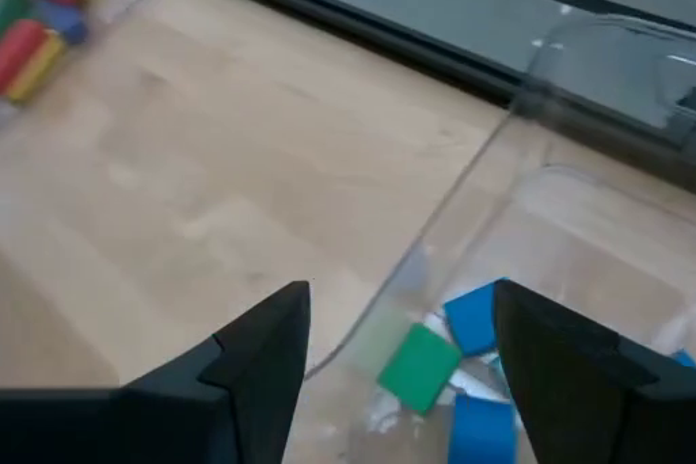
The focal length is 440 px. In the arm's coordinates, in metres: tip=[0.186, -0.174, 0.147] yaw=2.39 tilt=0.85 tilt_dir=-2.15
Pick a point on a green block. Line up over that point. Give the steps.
Green block: pixel (426, 360)
Where the gripper would land: (434, 373)
Gap right in the image ~ -0.003 m
Gap up in the image ~ 0.006 m
Image right, in the arm's axes = (cos(yaw), sin(yaw)) = (cos(2.39), sin(2.39)) = (-0.731, 0.683)
Image up, in the arm's axes = (-sin(yaw), cos(yaw)) = (-0.683, -0.731)
Move = gap right * image right + gap up * image up = -0.003 * (-0.731, 0.683) + 0.006 * (-0.683, -0.731) = (-0.002, -0.006) m
Goal = tip + move = (0.186, -0.174) + (-0.002, -0.006) = (0.184, -0.180) m
Length of the move = sqrt((-0.002)**2 + (-0.006)**2) = 0.006 m
Lined up to begin with (within 0.02 m)? 0.006 < 0.02, so yes
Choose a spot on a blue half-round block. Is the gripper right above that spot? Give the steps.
Blue half-round block: pixel (468, 308)
Where the gripper would land: (434, 373)
Gap right in the image ~ 0.021 m
Gap up in the image ~ 0.033 m
Image right, in the arm's axes = (cos(yaw), sin(yaw)) = (cos(2.39), sin(2.39)) = (-0.731, 0.683)
Image up, in the arm's axes = (-sin(yaw), cos(yaw)) = (-0.683, -0.731)
Move = gap right * image right + gap up * image up = 0.021 * (-0.731, 0.683) + 0.033 * (-0.683, -0.731) = (-0.038, -0.010) m
Goal = tip + move = (0.186, -0.174) + (-0.038, -0.010) = (0.148, -0.184) m
Length of the move = sqrt((-0.038)**2 + (-0.010)**2) = 0.039 m
Lined up (within 0.02 m)? 0.039 >= 0.02, so no
